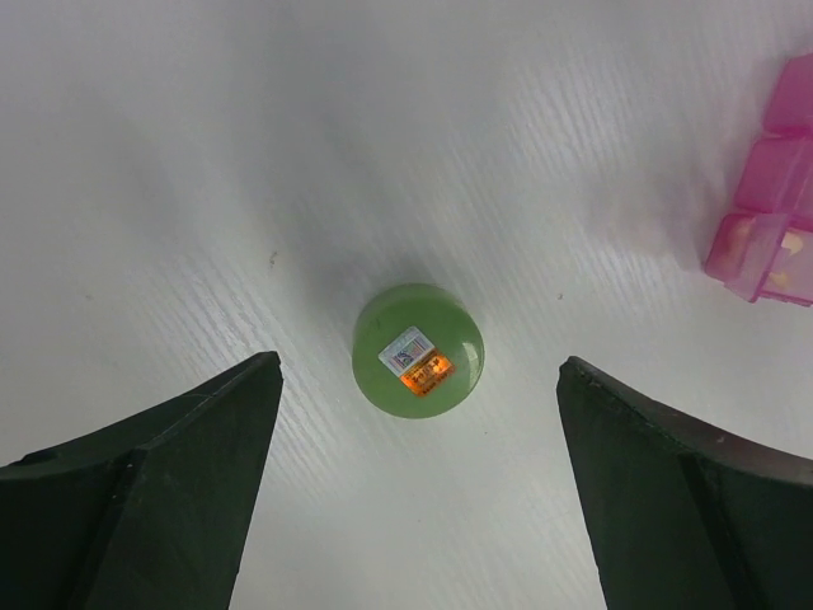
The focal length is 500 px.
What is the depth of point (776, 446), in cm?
23.1
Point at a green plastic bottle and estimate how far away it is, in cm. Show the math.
Location: (419, 355)
Edge pixels: (417, 285), (417, 417)
Apparent span = 417 - 285 = 132 px
Real span: about 5.0 cm
Distance = focal length * real span / apparent span = 500 * 5.0 / 132 = 18.9 cm
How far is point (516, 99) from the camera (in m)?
0.173
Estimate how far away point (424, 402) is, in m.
0.185
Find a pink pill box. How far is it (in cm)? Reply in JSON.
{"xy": [760, 257], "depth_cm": 17.2}
